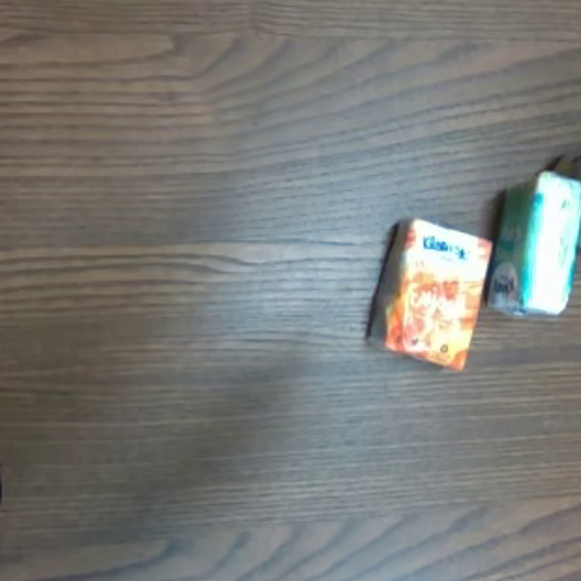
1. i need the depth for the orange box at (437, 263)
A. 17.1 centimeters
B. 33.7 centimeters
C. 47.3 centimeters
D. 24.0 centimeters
B. 33.7 centimeters
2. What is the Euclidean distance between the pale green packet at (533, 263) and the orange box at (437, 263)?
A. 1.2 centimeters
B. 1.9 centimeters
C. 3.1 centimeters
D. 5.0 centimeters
D. 5.0 centimeters
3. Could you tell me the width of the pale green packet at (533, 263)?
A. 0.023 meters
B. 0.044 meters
B. 0.044 meters
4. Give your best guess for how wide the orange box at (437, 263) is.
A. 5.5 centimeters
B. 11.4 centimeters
A. 5.5 centimeters
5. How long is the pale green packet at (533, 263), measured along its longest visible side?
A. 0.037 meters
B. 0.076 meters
B. 0.076 meters
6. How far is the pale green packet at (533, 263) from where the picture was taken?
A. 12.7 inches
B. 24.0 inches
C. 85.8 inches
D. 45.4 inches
A. 12.7 inches
